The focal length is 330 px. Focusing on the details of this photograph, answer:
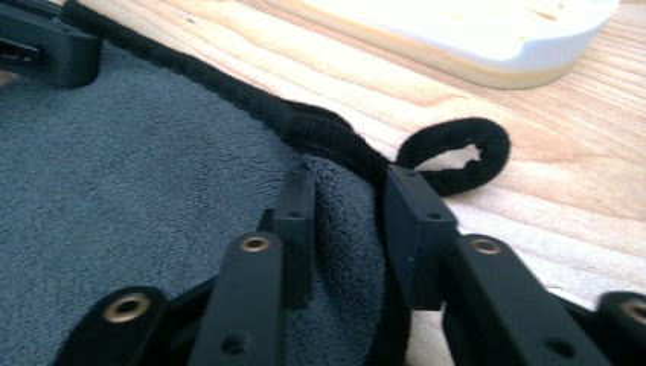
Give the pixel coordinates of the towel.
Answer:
[136,166]

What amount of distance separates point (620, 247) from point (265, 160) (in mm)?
113

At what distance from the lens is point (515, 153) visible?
0.120 m

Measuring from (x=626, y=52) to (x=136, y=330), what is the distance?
0.195 meters

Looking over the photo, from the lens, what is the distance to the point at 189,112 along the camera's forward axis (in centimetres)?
12.6

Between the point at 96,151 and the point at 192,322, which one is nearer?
the point at 192,322

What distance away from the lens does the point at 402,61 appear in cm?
14.6

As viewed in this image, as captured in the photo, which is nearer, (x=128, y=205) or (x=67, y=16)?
(x=128, y=205)

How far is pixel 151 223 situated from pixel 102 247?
0.60 inches

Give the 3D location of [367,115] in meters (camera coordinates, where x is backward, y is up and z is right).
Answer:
(-0.134, 0.027, 0.018)

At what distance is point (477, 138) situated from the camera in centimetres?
9.6

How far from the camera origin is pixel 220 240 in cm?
9.6

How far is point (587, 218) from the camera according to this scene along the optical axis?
0.106m

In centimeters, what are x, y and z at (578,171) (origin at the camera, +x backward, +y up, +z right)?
(-11.4, 0.4, 8.9)

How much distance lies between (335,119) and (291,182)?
0.044 meters

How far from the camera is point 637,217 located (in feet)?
0.345

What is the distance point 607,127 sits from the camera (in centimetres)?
12.2
